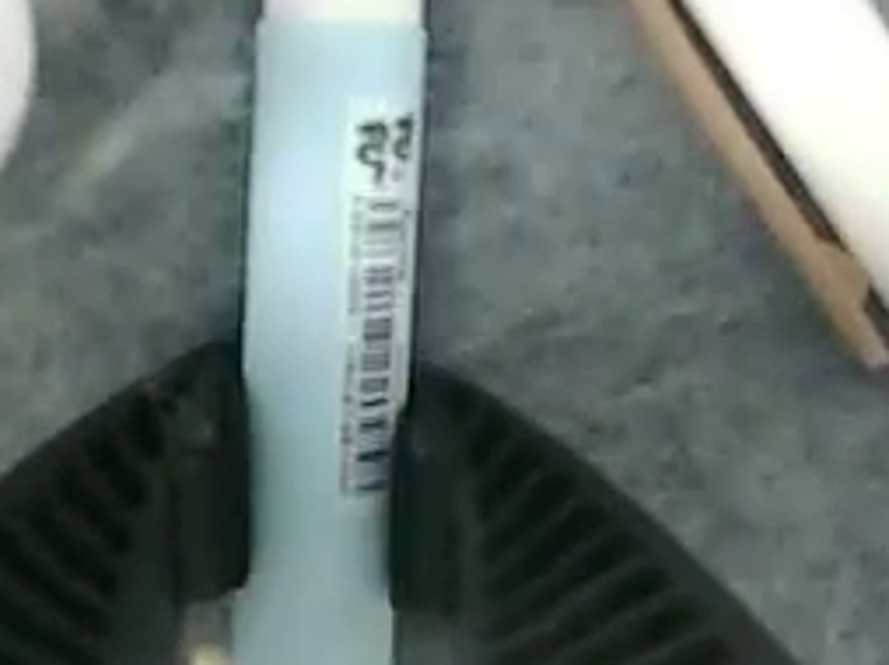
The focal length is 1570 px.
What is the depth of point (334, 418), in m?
0.112
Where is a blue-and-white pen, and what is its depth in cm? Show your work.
Location: (341, 22)
Opposite edges: (251, 398), (402, 406)
Size in the image = √((402 - 251)² + (406 - 398)²) = 151 px
Actual size ≈ 1.1 cm
Depth = focal length × actual size / size in the image = 1570 × 1.1 / 151 = 11.4 cm
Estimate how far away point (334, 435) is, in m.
0.112
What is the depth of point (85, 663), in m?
0.094
